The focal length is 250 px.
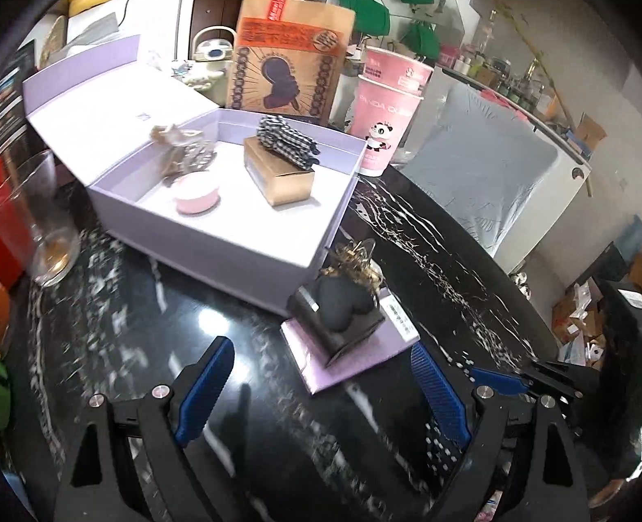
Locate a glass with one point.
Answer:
(48, 223)

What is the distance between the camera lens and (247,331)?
165 mm

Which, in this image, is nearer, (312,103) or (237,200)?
(237,200)

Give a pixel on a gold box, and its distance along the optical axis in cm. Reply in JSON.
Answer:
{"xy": [281, 174], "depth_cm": 22.2}

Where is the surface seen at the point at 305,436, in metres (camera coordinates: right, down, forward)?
(-0.010, 0.108, 0.126)

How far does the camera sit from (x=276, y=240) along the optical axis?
22.0cm

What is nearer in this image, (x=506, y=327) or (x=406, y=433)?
(x=406, y=433)

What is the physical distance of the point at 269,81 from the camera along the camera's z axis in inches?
10.92

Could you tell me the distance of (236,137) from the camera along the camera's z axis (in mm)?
320

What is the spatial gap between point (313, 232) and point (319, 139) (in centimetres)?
14.2

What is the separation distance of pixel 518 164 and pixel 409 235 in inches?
26.69

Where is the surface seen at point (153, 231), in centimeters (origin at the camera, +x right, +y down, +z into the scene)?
(-12.8, -2.4, 16.0)

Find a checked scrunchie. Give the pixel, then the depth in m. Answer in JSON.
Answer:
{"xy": [287, 139], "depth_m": 0.223}

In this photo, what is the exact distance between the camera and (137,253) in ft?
0.606

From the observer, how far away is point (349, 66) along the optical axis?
158.4cm

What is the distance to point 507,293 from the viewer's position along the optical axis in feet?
0.807

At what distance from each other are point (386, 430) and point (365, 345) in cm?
6.2

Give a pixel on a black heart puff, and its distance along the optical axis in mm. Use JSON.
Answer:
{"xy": [342, 307], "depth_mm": 135}

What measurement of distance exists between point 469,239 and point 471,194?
1.683 ft

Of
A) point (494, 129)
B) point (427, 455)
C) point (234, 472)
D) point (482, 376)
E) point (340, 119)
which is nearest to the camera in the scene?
point (234, 472)

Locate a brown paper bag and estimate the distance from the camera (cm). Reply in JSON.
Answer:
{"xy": [289, 56], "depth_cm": 25.3}

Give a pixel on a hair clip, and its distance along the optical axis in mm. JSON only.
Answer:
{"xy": [175, 135], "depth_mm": 193}

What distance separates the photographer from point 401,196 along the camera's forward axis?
0.321 meters
